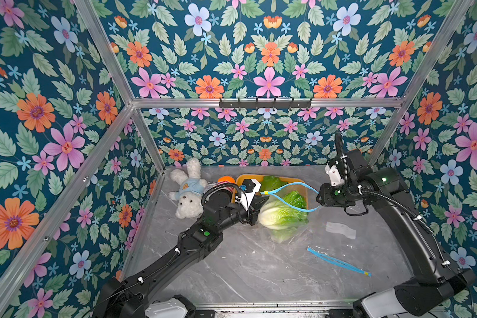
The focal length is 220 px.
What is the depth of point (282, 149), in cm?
117.4
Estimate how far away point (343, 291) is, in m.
0.819
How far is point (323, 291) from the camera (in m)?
0.820
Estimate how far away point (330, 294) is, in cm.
81.3
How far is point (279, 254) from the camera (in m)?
0.911
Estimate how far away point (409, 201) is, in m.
0.454
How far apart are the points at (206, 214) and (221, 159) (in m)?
0.701
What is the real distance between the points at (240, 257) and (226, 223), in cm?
33.7
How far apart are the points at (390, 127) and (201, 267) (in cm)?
107.1
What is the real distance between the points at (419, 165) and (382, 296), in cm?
60.9
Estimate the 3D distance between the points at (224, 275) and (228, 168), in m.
0.594
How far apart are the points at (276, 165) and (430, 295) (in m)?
0.934
